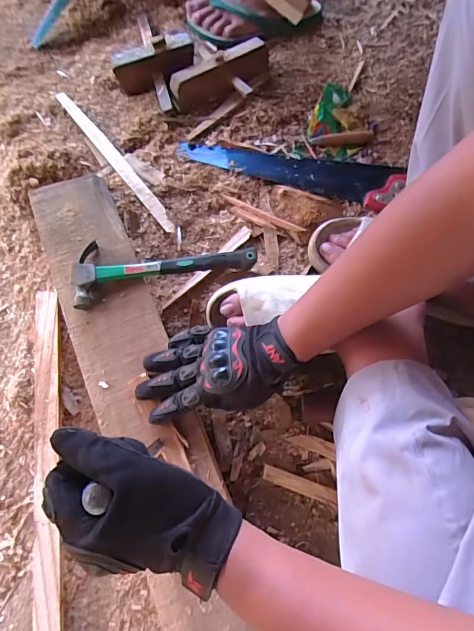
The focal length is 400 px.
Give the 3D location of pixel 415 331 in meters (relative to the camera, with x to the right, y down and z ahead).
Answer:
(0.206, 0.018, 0.462)

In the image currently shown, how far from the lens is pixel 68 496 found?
0.27 m

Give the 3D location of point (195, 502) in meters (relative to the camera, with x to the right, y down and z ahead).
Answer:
(-0.030, 0.132, 0.283)

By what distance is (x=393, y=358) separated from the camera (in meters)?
0.43

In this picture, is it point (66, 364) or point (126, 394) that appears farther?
point (66, 364)

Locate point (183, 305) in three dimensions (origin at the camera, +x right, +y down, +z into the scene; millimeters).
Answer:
(-82, -15, 615)

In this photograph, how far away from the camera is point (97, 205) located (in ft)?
2.01

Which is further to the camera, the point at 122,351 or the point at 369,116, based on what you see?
the point at 369,116

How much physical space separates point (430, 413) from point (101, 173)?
0.60 m

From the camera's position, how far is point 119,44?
0.78 meters

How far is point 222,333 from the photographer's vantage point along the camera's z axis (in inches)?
19.75

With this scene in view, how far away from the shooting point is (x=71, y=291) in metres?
0.56

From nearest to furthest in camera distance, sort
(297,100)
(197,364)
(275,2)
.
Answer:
(197,364) < (275,2) < (297,100)

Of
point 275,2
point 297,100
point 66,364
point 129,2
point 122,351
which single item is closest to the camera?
point 122,351

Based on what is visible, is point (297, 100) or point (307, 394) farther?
point (297, 100)

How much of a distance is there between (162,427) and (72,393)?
0.18 meters

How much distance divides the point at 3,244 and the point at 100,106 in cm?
30.6

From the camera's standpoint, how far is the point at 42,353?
596 millimetres

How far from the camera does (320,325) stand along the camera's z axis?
416mm

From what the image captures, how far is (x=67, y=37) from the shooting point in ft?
2.61

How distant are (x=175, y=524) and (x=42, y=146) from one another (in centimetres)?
65.3

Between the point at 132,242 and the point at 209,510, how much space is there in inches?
17.71

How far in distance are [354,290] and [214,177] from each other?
39.7cm
